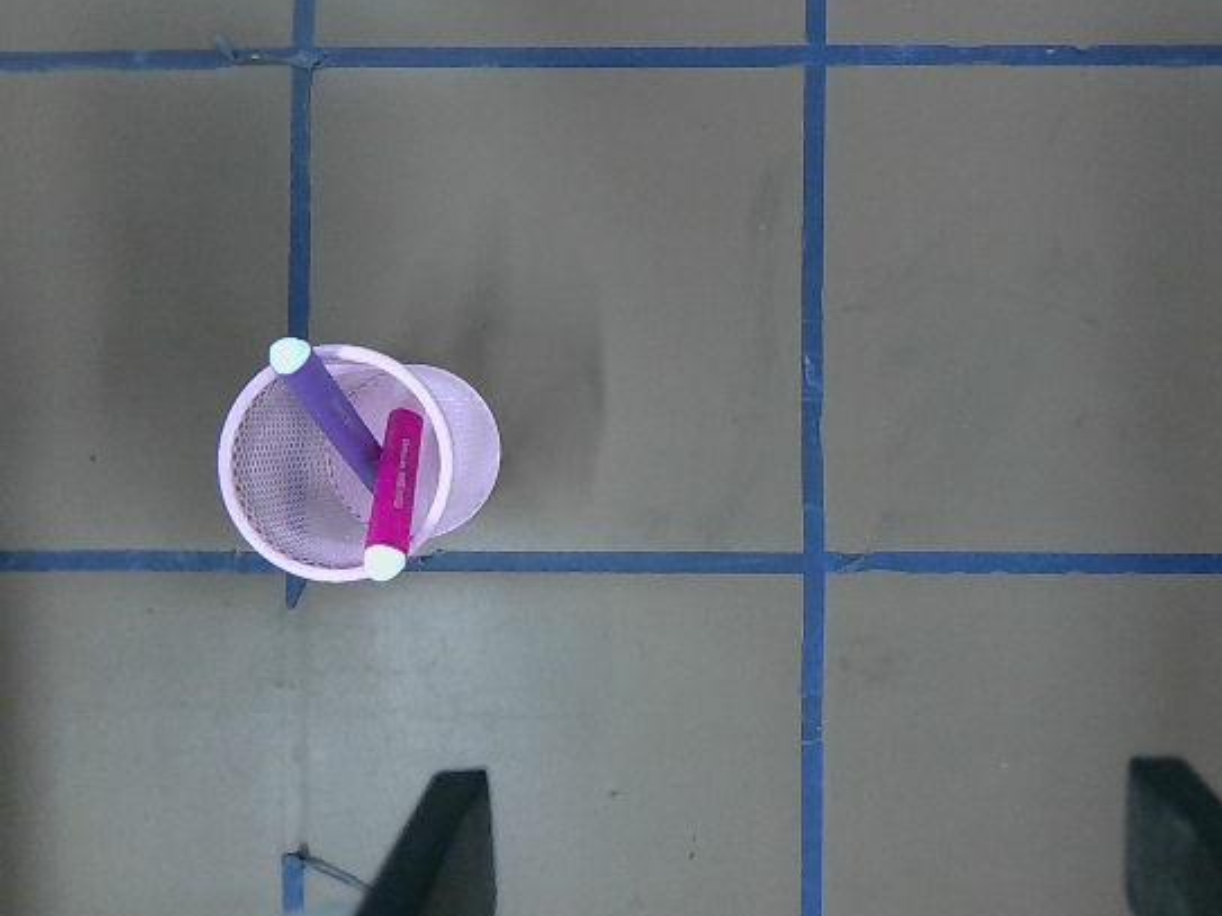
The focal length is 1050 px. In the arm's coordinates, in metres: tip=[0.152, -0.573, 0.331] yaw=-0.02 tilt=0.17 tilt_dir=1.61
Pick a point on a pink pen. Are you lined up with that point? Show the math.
Pink pen: at (388, 539)
Spot straight below the gripper: (762, 575)
Offset right in the image ≈ -0.141 m
Offset up in the image ≈ 0.026 m
Image right, in the arm's axes = (cos(yaw), sin(yaw)) = (cos(-0.02), sin(-0.02)) = (1.000, -0.020)
Image up, in the arm's axes = (-sin(yaw), cos(yaw)) = (0.020, 1.000)
Move = offset right * image right + offset up * image up = -0.141 * (1.000, -0.020) + 0.026 * (0.020, 1.000) = (-0.140, 0.029) m
Goal = tip + move = (0.152, -0.573) + (-0.140, 0.029) = (0.012, -0.544) m
Distance to move = sqrt((-0.140)^2 + 0.029^2) = 0.143 m
Lined up (within 0.02 m)? 0.143 >= 0.02, so no
